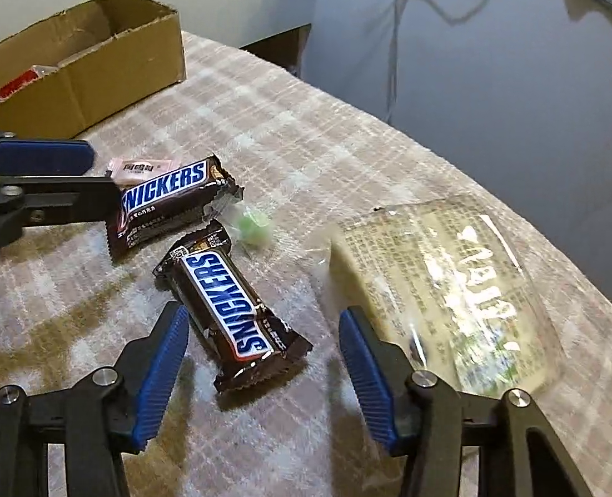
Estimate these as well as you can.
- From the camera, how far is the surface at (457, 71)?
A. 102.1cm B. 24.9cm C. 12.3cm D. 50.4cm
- D. 50.4cm
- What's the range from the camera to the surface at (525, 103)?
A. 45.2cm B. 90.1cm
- A. 45.2cm
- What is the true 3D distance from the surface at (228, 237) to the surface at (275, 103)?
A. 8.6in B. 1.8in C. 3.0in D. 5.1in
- D. 5.1in
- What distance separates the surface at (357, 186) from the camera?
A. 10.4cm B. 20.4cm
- B. 20.4cm
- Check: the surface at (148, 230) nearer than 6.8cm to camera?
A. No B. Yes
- A. No
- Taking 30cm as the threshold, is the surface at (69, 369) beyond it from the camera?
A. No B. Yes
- A. No
